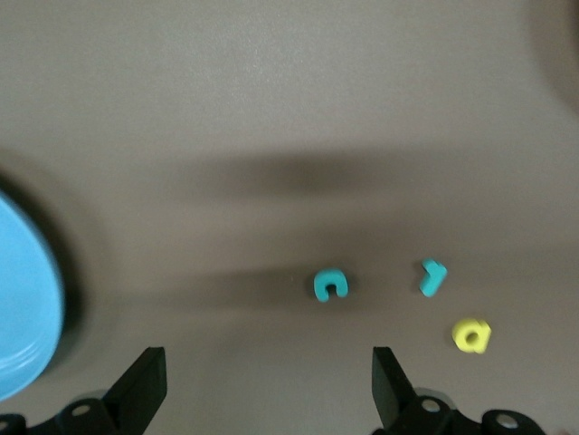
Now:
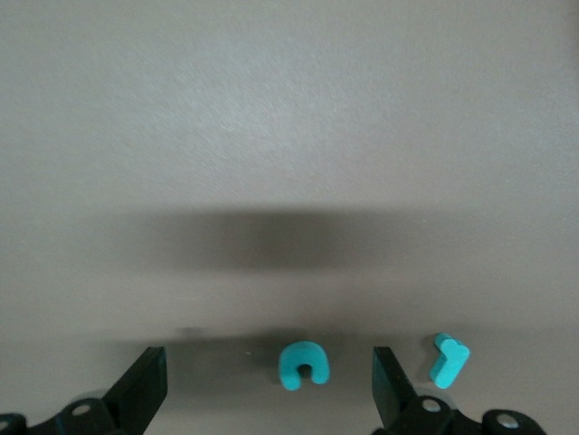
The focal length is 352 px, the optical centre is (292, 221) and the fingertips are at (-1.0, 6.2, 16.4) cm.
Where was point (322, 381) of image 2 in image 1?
[344, 295]
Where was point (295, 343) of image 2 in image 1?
[323, 270]
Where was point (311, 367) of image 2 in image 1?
[336, 286]
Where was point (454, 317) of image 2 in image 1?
[436, 246]
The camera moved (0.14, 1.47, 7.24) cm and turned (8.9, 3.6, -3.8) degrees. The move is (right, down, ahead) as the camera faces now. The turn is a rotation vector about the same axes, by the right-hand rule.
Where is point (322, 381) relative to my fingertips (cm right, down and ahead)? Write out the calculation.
Same point in image 1: (344, 295)
Lens distortion: small
Corrected for the turn = (344, 295) rotated by (-8.9, -3.6, 3.8) degrees = (316, 356)
Disparity in y = 356 - 381 = -25 px
Pixels from centre = 356 - 221 = 135 px
Depth = (focal length × move down - pixels from centre × move ahead) / disparity = (352 × 1.47 - 135 × 7.24) / (-25) = (517.44 - 977.4) / (-25) = -459.96 / (-25) = 18.4 cm
Right of the camera = (x - centre x) × depth / focal length = (322 - 292) × 18.4 / 352 = 1.6 cm
Down from the camera = (y - centre y) × depth / focal length = (381 - 221) × 18.4 / 352 = 8.4 cm
From the fingertips = (right, down, depth) - fingertips = (1.6, 8.4, 18.4) - (-1.0, 6.2, 16.4) = (2.6, 2.2, 2.0) cm
Between the fingers? no
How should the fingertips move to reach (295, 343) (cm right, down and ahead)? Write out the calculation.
Same point in image 1: (323, 270)
Lens distortion: small
Corrected for the turn = (323, 270) rotated by (-8.9, -3.6, 3.8) degrees = (296, 328)
Disparity in y = 328 - 343 = -15 px
Pixels from centre = 328 - 221 = 107 px
Depth = (focal length × move down - pixels from centre × move ahead) / disparity = (352 × 1.47 - 107 × 7.24) / (-15) = (517.44 - 774.68) / (-15) = -257.24 / (-15) = 17.1 cm
Right of the camera = (x - centre x) × depth / focal length = (295 - 292) × 17.1 / 352 = 0.1 cm
Down from the camera = (y - centre y) × depth / focal length = (343 - 221) × 17.1 / 352 = 5.9 cm
From the fingertips = (right, down, depth) - fingertips = (0.1, 5.9, 17.1) - (-1.0, 6.2, 16.4) = (1.1, -0.3, 0.7) cm
Between the fingers? maybe
